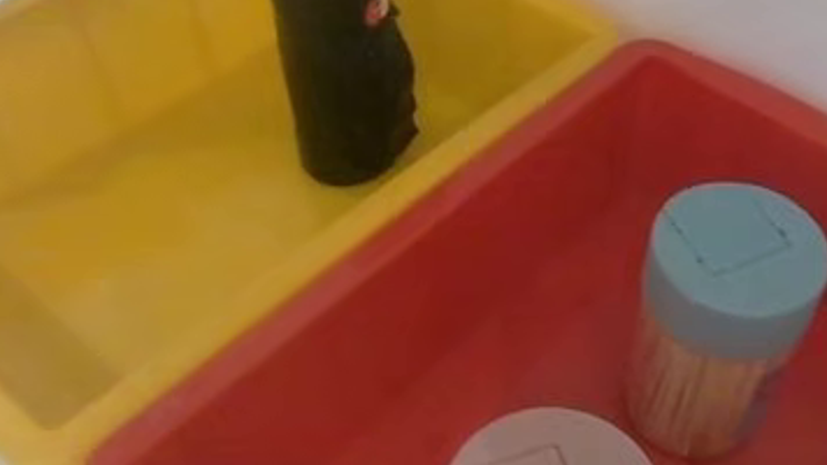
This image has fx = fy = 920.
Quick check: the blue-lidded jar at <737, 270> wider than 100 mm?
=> No
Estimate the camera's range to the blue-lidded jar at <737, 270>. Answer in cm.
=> 24.6
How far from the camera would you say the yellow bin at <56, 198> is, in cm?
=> 35.8
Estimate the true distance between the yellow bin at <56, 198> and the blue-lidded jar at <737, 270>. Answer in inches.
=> 10.6
